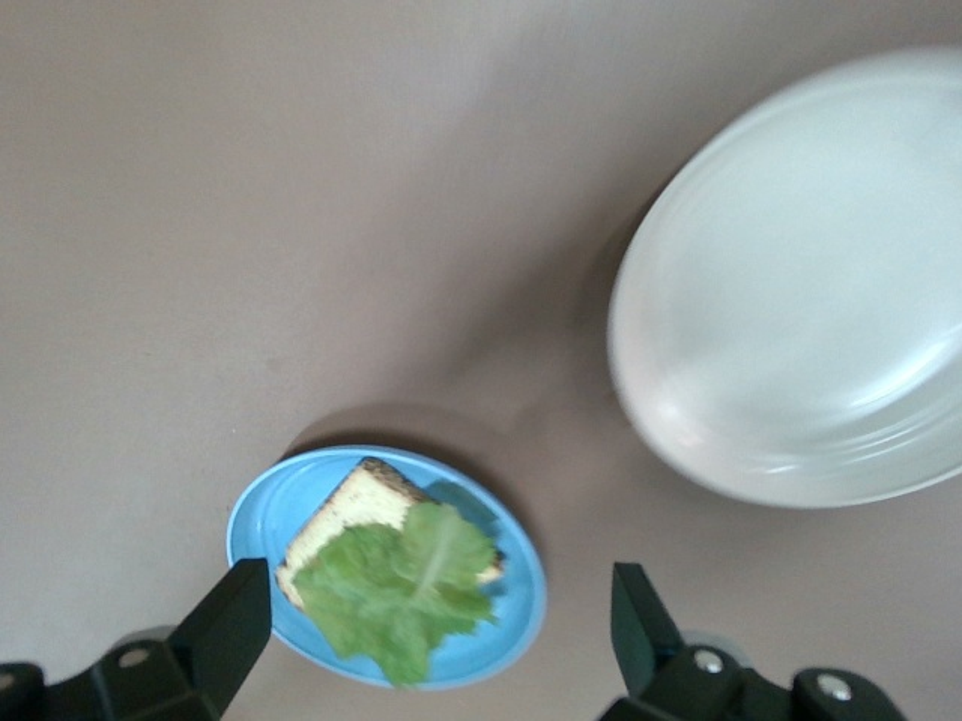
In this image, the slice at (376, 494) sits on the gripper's left.
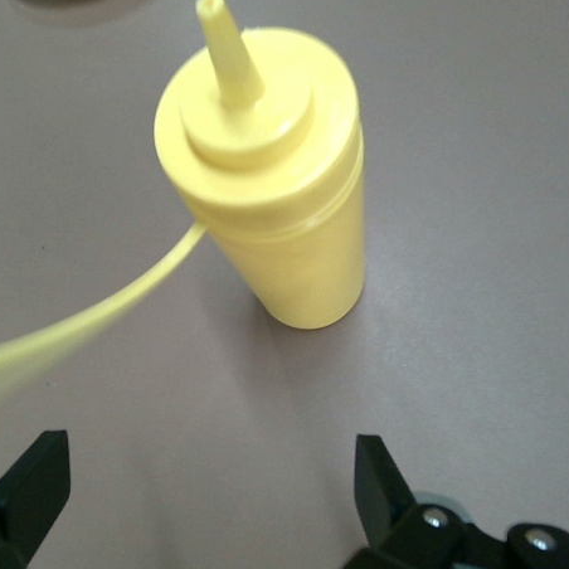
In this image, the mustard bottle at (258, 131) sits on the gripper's right.
